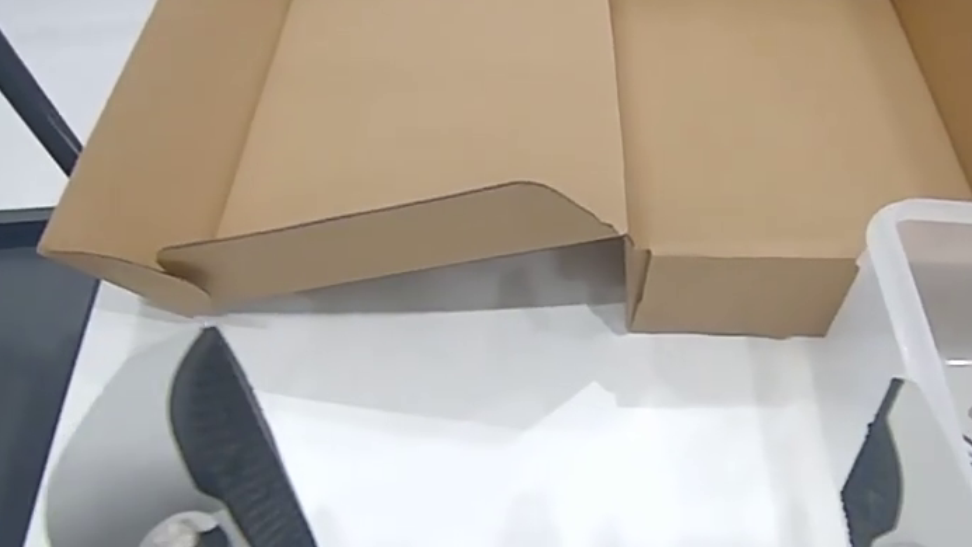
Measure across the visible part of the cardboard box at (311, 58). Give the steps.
Real size ≈ 25.0 cm
Opposite edges: (111, 95), (606, 4)
Size in the image = sqrt((606 - 111)^2 + (95 - 4)^2) = 503 px
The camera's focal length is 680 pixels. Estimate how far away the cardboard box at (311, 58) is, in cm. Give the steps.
Distance from the camera = focal length * real size / size in the image = 680 * 25.0 / 503 = 33.8 cm
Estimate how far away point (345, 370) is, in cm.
31.9
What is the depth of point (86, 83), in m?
1.23
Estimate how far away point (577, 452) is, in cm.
29.8
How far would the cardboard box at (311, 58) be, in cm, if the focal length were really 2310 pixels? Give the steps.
Distance from the camera = focal length * real size / size in the image = 2310 * 25.0 / 503 = 114.8 cm
